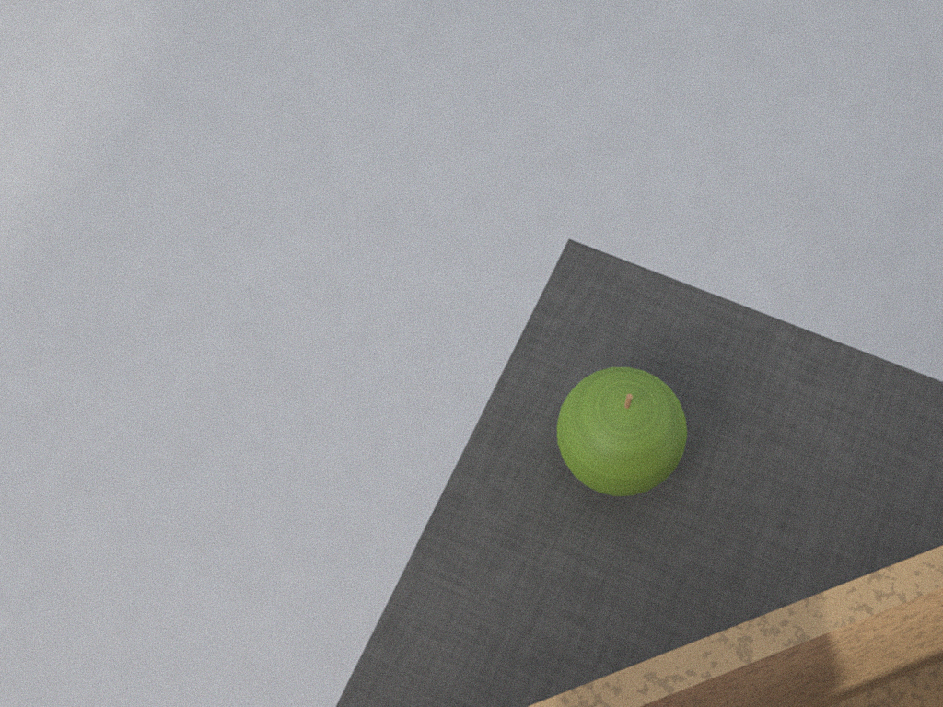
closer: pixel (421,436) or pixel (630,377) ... pixel (630,377)
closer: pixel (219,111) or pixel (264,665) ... pixel (264,665)
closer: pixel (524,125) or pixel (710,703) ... pixel (710,703)
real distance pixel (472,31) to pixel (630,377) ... 4 feet
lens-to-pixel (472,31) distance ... 6 feet
